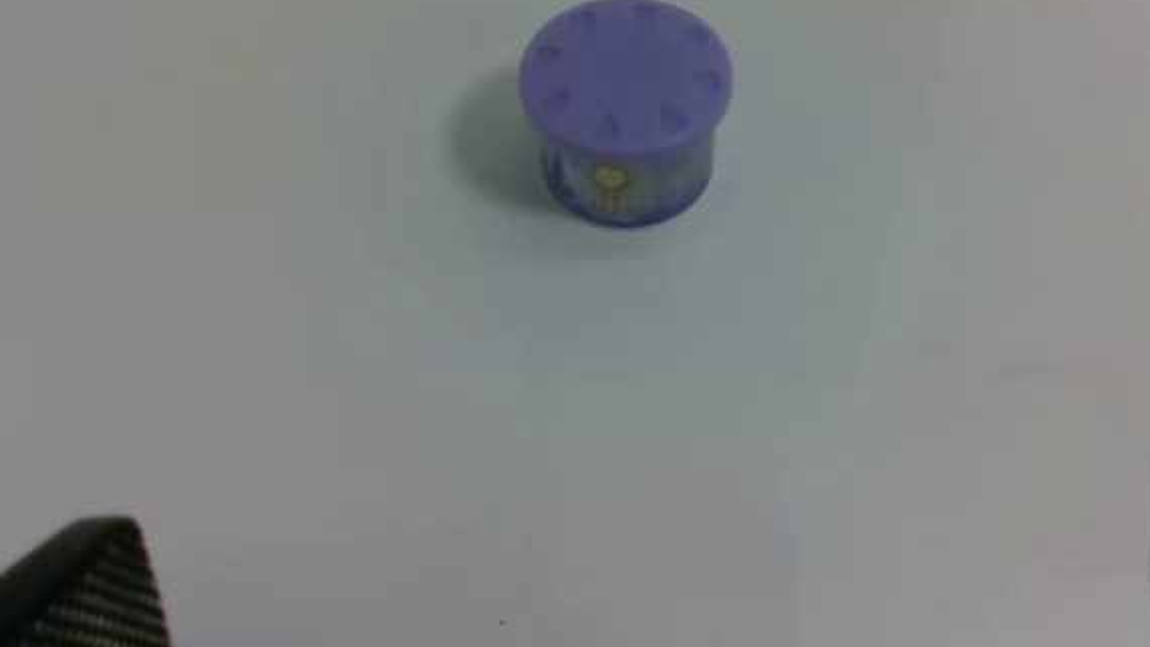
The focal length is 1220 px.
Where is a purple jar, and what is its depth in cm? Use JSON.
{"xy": [627, 109], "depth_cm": 39.0}
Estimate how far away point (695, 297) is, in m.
0.405
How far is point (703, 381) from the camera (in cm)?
38.4
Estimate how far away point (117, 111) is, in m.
0.463
